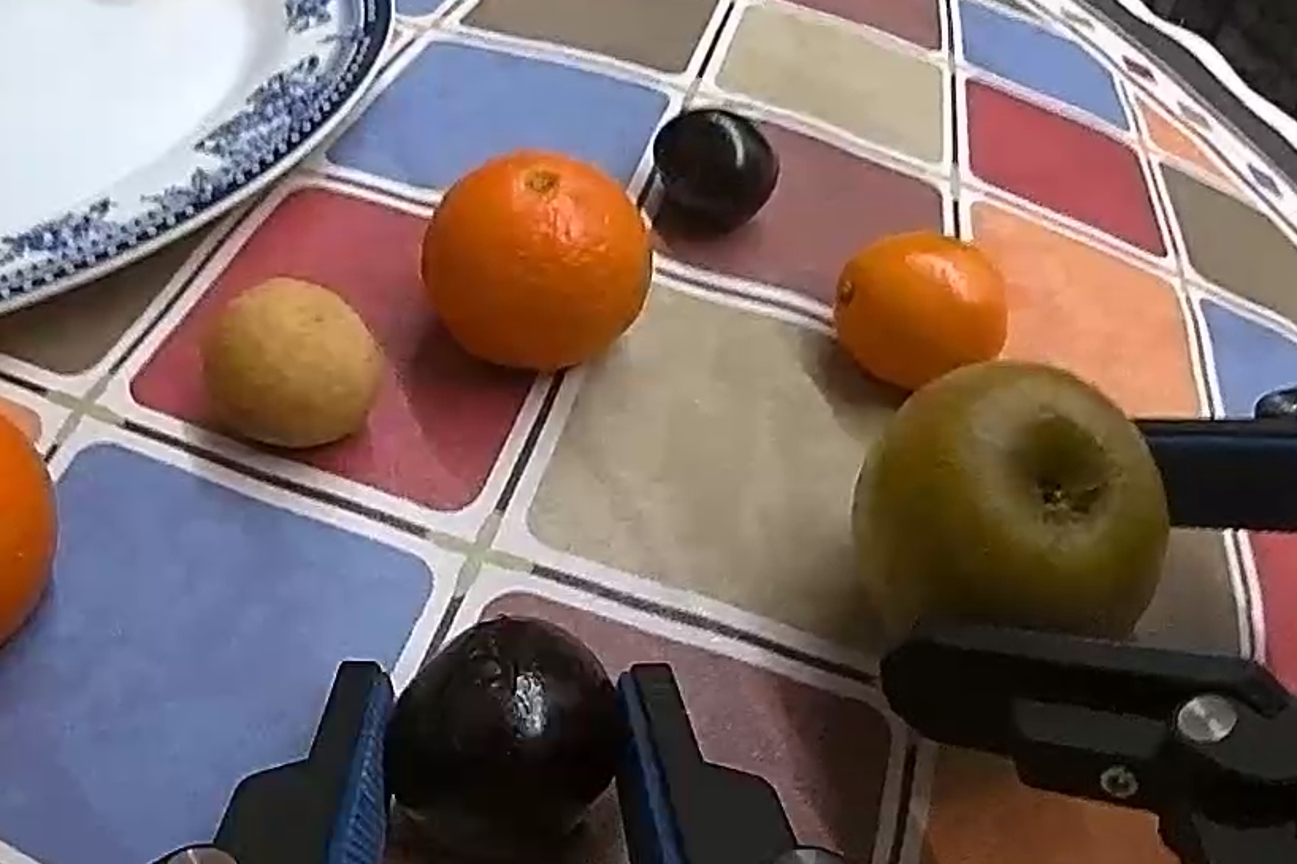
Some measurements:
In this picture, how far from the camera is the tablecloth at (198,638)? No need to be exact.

14 centimetres

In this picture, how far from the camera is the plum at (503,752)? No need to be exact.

10 centimetres

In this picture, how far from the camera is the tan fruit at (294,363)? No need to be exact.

15 centimetres

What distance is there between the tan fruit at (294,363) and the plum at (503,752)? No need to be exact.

7 centimetres

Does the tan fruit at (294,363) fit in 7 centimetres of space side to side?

Yes

